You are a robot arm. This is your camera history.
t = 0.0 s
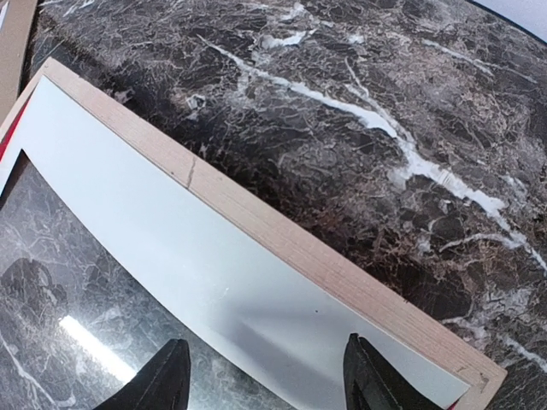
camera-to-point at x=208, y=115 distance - 14.5 cm
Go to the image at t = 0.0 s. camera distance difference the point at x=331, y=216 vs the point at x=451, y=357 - 3.8 cm
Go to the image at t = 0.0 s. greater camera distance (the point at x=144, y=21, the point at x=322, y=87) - the point at x=144, y=21
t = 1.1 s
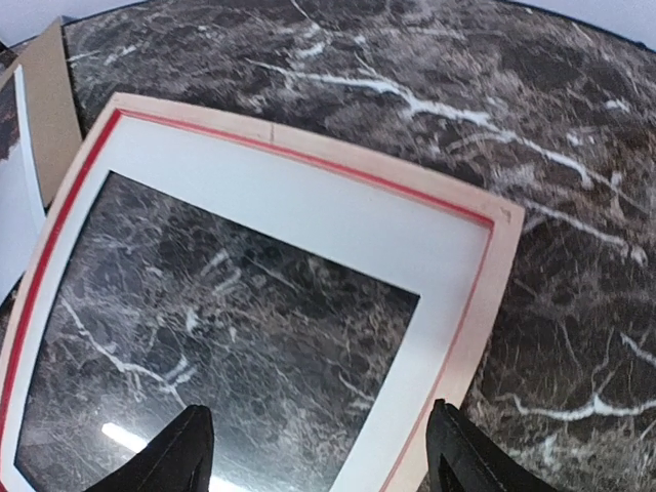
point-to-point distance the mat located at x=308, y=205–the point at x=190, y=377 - 13.3 cm
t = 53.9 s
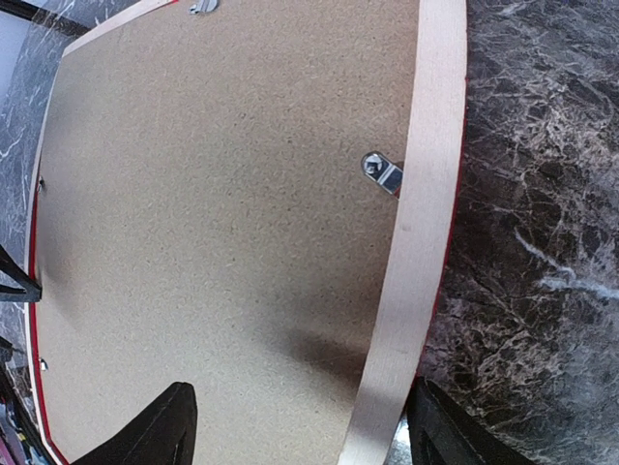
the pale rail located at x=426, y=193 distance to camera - 8.9 cm
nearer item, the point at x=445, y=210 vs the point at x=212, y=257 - the point at x=445, y=210
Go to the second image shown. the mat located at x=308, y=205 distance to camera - 21.4 cm
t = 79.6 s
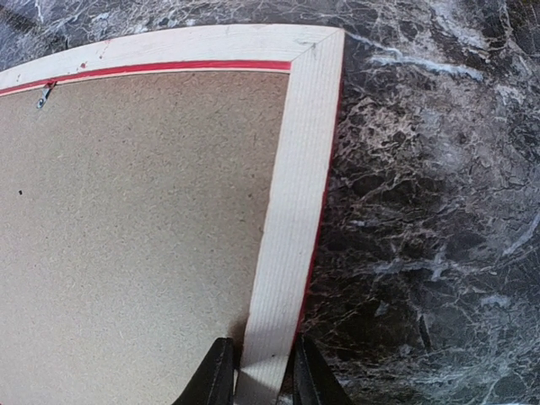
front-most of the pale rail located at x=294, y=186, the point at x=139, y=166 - the pale rail located at x=294, y=186
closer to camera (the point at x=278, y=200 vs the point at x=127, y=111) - the point at x=278, y=200
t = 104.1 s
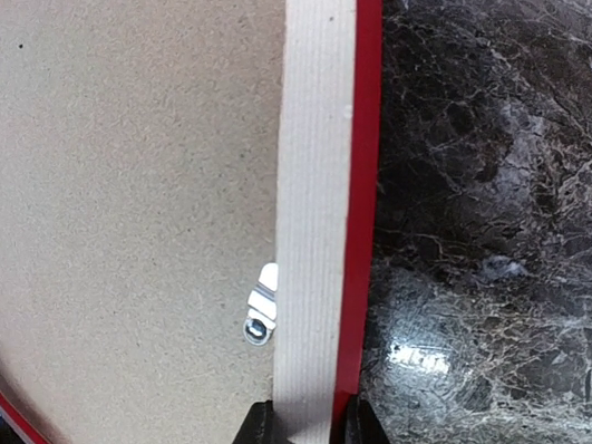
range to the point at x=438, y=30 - 11.3 cm
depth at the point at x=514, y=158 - 11.2 cm
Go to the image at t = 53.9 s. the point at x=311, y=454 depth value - 11.0 cm
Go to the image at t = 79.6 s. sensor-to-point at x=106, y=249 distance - 11.2 cm
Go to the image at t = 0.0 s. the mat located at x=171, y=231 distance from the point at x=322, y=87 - 10.1 cm
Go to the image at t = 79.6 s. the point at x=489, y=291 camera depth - 8.2 cm
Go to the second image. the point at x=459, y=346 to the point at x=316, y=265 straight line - 9.4 cm
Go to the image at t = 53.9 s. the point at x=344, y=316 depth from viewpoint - 10.6 cm
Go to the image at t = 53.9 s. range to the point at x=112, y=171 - 17.1 cm
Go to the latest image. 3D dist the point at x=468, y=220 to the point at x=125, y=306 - 14.7 cm
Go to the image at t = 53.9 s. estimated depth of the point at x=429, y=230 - 8.8 cm
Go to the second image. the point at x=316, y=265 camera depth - 20.7 cm
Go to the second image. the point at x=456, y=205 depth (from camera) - 18.4 cm
